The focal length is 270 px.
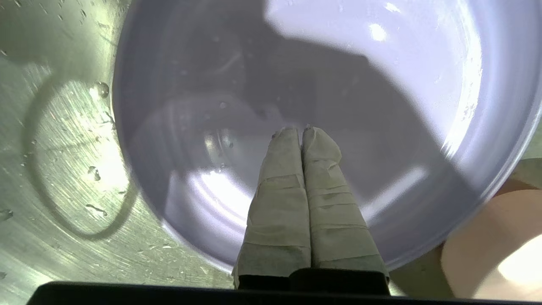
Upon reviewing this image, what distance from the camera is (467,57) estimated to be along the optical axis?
15.2 centimetres

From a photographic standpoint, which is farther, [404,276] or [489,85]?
[404,276]

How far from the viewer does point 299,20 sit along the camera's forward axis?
14.1cm

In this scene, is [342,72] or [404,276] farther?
[404,276]

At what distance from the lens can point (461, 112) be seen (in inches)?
6.54

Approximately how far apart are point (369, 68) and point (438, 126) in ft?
0.20

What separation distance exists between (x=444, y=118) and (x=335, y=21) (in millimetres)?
92

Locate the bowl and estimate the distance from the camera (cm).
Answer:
[487, 241], 16.8 cm

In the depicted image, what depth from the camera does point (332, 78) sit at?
6.13 inches

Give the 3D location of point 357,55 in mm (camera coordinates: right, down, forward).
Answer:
(48, -55, 151)

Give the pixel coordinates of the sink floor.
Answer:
(63, 169)

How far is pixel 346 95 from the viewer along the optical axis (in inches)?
6.30

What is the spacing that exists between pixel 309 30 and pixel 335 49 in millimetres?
18

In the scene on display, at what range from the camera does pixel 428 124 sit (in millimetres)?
170

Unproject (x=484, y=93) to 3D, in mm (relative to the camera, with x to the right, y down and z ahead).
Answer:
(126, -35, 160)

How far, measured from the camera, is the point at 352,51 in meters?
0.15

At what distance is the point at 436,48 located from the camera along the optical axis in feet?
0.49

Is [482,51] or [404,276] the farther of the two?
[404,276]
